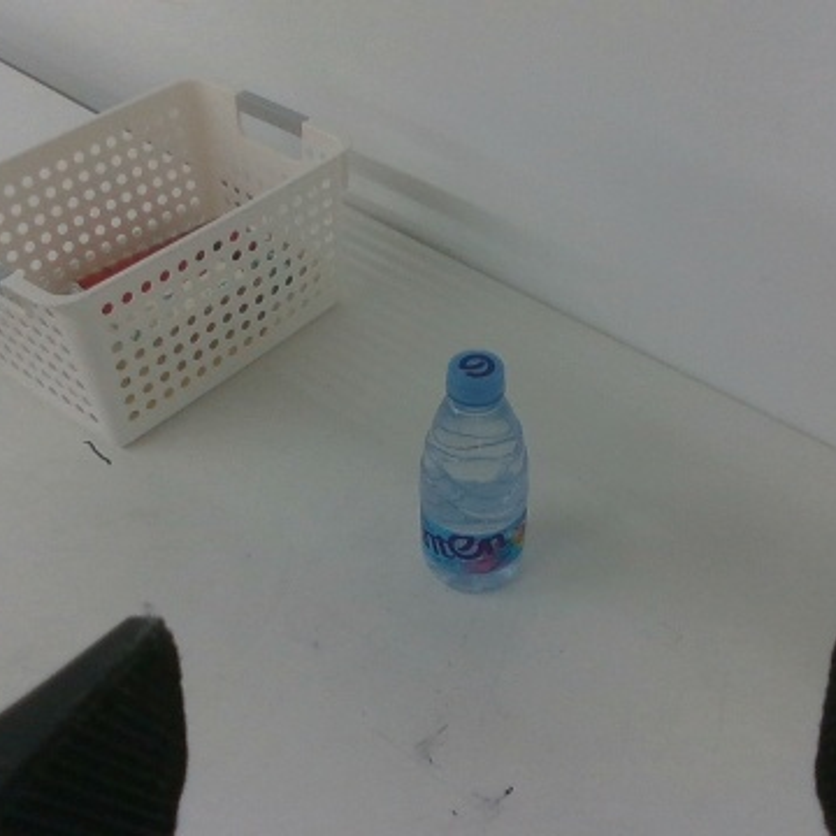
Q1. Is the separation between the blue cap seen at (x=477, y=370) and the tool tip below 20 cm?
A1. No

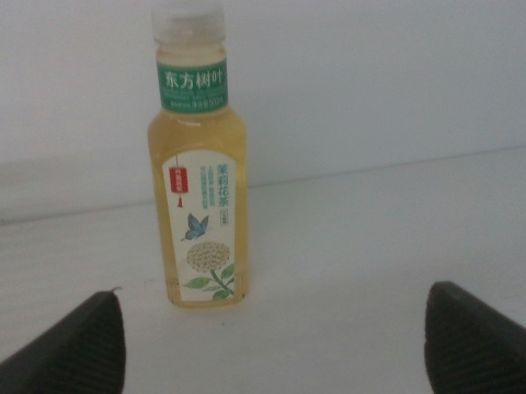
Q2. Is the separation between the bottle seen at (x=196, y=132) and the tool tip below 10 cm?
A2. No

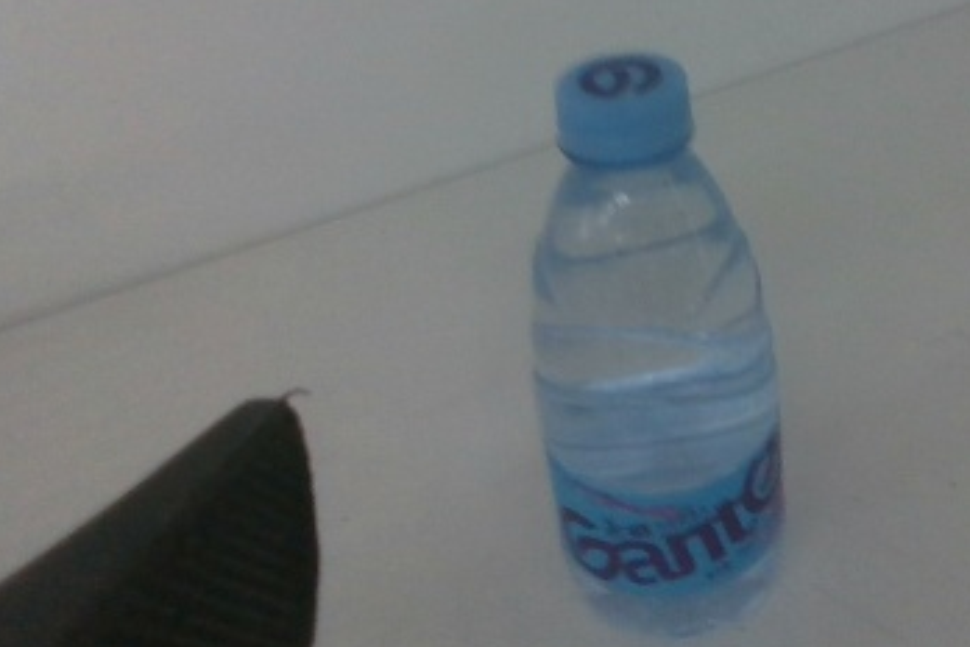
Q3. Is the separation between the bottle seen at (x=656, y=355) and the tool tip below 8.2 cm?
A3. No

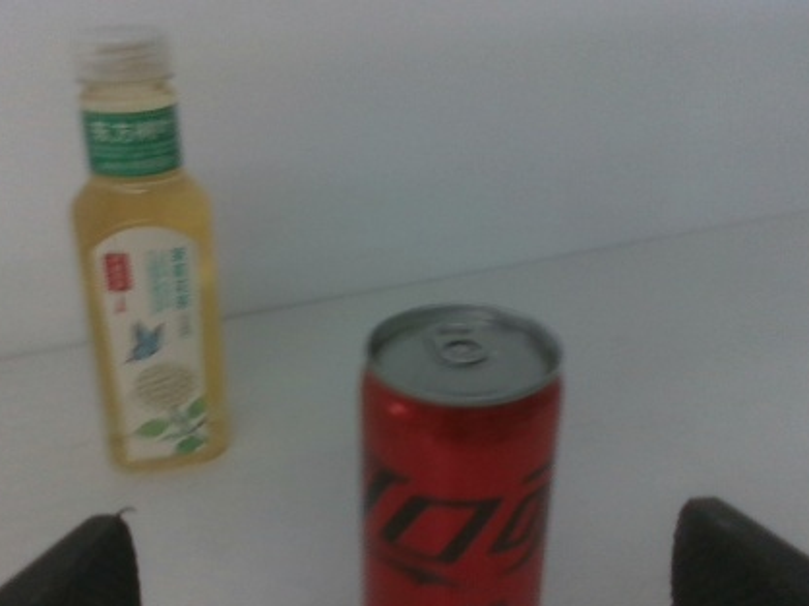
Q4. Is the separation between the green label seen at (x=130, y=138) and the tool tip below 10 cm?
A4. No

